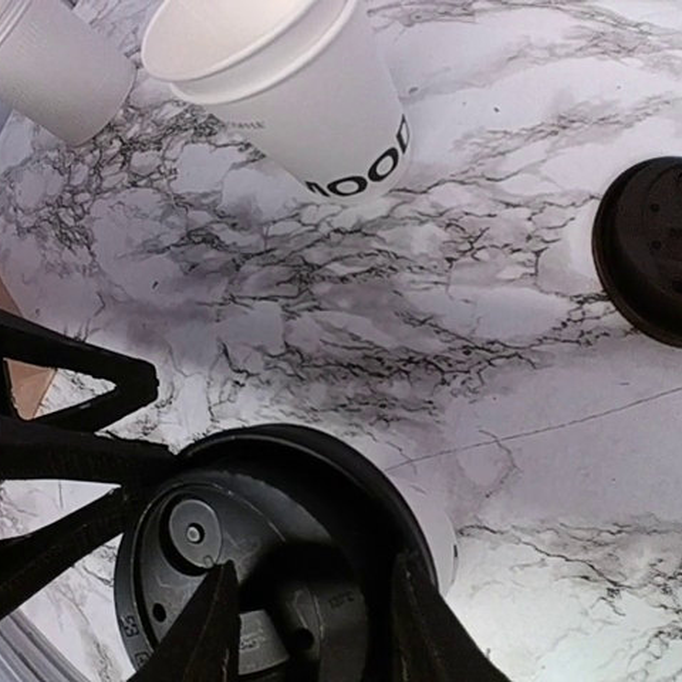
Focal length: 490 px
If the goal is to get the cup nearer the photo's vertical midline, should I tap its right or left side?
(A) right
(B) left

(B)

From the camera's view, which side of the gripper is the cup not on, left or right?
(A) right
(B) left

(A)

